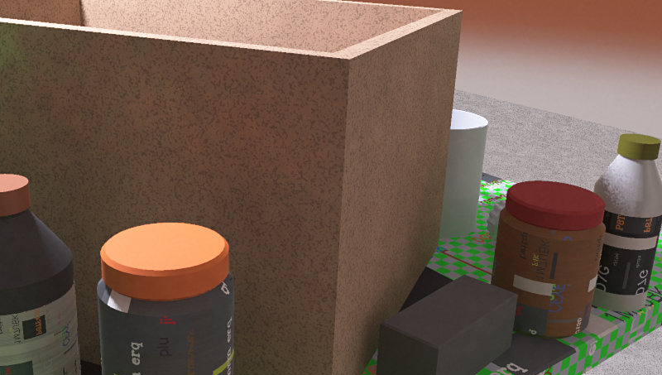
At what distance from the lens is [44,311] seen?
0.387 m

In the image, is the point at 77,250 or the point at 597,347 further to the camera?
the point at 597,347

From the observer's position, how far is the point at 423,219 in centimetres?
61.7

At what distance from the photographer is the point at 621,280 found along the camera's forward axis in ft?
1.946

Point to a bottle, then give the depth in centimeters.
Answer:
(630, 223), 57.8 centimeters

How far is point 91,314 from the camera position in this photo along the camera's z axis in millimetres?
481

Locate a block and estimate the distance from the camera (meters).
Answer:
(447, 334), 0.466 meters

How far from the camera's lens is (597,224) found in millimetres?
532

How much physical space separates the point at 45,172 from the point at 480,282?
0.306 metres

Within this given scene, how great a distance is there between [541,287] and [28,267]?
0.345 meters

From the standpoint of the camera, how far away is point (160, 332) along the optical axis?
32.5 cm

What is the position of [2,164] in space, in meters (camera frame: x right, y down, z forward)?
(-0.208, -0.015, 0.469)

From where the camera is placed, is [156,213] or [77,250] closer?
[156,213]

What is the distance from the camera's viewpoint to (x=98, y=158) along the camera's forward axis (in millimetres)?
442

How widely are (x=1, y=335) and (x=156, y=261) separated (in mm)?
112

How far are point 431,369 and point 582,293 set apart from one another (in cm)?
15.1

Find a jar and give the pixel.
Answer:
(166,306)

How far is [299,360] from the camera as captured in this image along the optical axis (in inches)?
17.07

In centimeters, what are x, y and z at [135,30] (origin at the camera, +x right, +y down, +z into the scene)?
(-19.5, -15.7, 73.9)

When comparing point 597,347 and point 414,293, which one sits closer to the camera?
point 597,347
